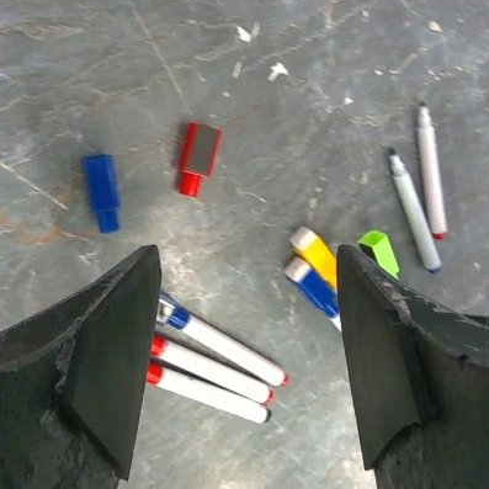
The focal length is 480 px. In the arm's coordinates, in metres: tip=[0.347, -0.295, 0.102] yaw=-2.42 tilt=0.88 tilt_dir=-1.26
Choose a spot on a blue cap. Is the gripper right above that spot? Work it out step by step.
Blue cap: pixel (100, 168)
Where the gripper would land: (166, 218)
Gap right in the picture ≈ -0.031 m
Gap up in the picture ≈ 0.025 m
Picture right, in the arm's axes = (cos(yaw), sin(yaw)) = (cos(-2.42), sin(-2.42)) = (-0.751, -0.661)
Picture up, in the arm's axes = (-sin(yaw), cos(yaw)) = (0.661, -0.751)
Move = gap right × picture right + gap up × picture up = -0.031 × (-0.751, -0.661) + 0.025 × (0.661, -0.751) = (0.040, 0.002) m
New position = tip + move = (0.347, -0.295) + (0.040, 0.002) = (0.387, -0.293) m
Length of the move = √(0.040² + 0.002²) = 0.040 m
Lined up (within 0.02 m)? 0.040 ≥ 0.02, so no
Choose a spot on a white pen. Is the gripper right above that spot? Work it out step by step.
White pen: pixel (409, 198)
Where the gripper would land: (166, 218)
Gap right in the picture ≈ 0.144 m
Gap up in the picture ≈ 0.002 m
Picture right, in the arm's axes = (cos(yaw), sin(yaw)) = (cos(-2.42), sin(-2.42)) = (-0.751, -0.661)
Picture up, in the arm's axes = (-sin(yaw), cos(yaw)) = (0.661, -0.751)
Move = gap right × picture right + gap up × picture up = 0.144 × (-0.751, -0.661) + 0.002 × (0.661, -0.751) = (-0.107, -0.097) m
New position = tip + move = (0.347, -0.295) + (-0.107, -0.097) = (0.240, -0.392) m
Length of the move = √((-0.107)² + (-0.097)²) = 0.144 m
Lined up (within 0.02 m)? 0.144 ≥ 0.02, so no
